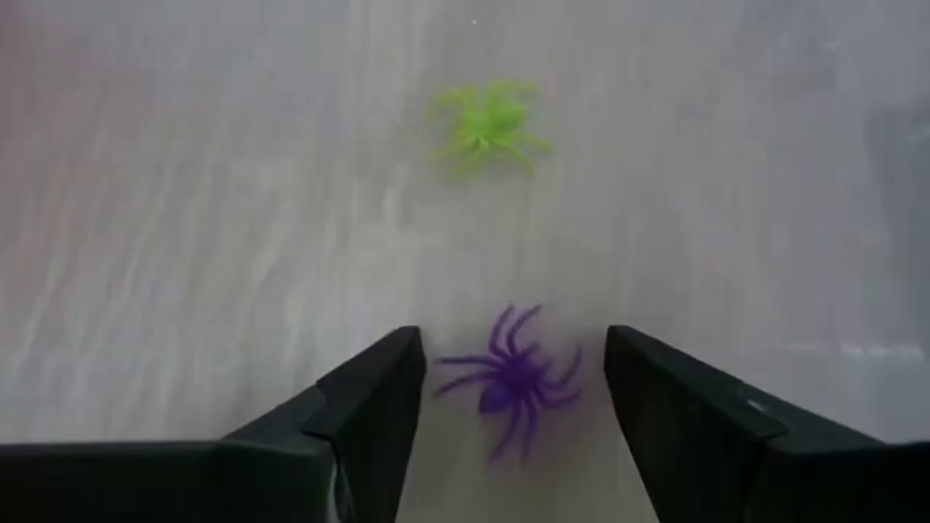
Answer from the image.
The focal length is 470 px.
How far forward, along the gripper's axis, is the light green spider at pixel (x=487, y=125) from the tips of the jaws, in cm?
about 3.4 cm

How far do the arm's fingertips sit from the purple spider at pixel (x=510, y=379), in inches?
about 0.3 in

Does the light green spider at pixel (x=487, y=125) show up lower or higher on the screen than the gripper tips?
higher

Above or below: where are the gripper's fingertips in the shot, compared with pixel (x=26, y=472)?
above

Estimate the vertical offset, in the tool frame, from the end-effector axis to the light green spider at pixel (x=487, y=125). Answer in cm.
up by 4.8 cm

